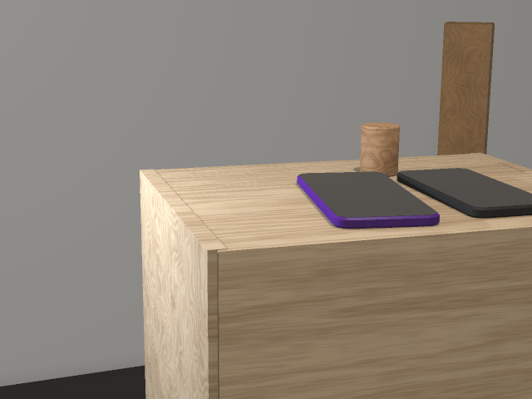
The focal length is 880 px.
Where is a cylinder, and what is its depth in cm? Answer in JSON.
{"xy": [380, 148], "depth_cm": 77.9}
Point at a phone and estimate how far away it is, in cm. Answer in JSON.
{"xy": [366, 200], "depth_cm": 65.8}
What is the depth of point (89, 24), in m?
3.074
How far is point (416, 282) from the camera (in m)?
0.600
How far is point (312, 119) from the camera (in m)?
3.468
